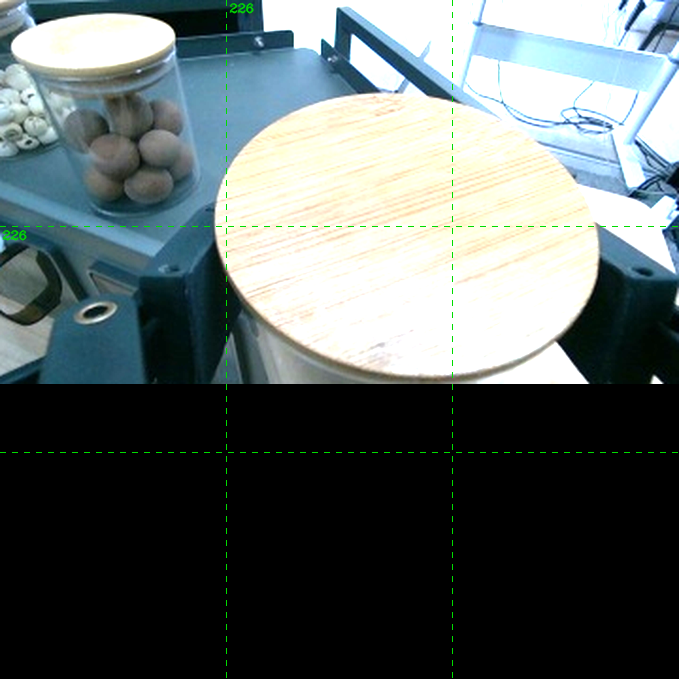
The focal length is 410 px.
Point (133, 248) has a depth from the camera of 16.2 centimeters.
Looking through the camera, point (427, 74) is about 23.6 centimeters away.
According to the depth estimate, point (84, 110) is 16.3 centimeters from the camera.
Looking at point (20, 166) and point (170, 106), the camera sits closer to point (170, 106).
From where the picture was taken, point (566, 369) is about 25.3 centimeters away.
